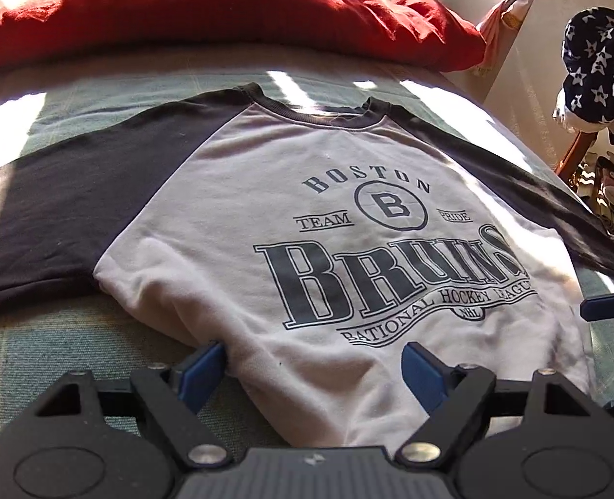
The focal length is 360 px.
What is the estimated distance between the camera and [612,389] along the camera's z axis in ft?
0.73

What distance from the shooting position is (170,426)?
0.07 meters

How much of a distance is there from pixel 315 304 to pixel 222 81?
34.1cm

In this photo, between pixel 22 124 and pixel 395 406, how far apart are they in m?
0.43

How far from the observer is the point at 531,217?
37.2 centimetres

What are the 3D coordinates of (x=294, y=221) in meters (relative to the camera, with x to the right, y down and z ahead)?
(-0.009, -0.020, 0.253)

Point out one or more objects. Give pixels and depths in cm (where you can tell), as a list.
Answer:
- star-patterned garment (605, 70)
- pale green bedcover (26, 372): 13.8 cm
- grey sweatshirt (318, 245): 24.1 cm

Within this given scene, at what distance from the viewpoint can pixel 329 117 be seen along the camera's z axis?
1.262ft

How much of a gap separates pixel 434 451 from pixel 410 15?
0.87 metres

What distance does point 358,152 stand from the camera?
0.34 m

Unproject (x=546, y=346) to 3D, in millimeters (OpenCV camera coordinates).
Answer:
(148, 59, 185)

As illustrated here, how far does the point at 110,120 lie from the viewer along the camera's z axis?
306mm

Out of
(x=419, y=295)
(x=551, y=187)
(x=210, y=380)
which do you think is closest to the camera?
(x=210, y=380)

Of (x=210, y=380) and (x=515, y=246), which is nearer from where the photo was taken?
(x=210, y=380)

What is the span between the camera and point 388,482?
0.161ft

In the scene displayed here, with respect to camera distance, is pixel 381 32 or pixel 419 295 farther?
pixel 381 32

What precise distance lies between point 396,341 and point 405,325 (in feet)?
0.04

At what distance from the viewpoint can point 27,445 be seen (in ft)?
0.16
